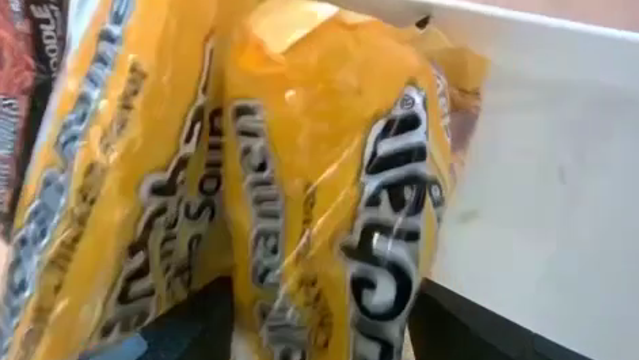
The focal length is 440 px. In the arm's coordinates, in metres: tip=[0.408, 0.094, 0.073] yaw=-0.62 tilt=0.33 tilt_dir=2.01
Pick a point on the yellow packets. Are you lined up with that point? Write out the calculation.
Yellow packets: at (288, 226)
Where the gripper would land: (318, 293)
Gap right in the image ~ 0.000 m
Gap up in the image ~ 0.023 m
Image right, in the arm's axes = (cos(yaw), sin(yaw)) = (cos(-0.62), sin(-0.62)) = (0.814, -0.581)
Image up, in the arm's axes = (-sin(yaw), cos(yaw)) = (0.581, 0.814)
Move = gap right * image right + gap up * image up = 0.000 * (0.814, -0.581) + 0.023 * (0.581, 0.814) = (0.013, 0.019) m
Target = tip + move = (0.408, 0.094) + (0.013, 0.019) = (0.421, 0.113) m
Distance to move = sqrt(0.013**2 + 0.019**2) = 0.023 m
Lined up (within 0.02 m)? 0.023 >= 0.02, so no
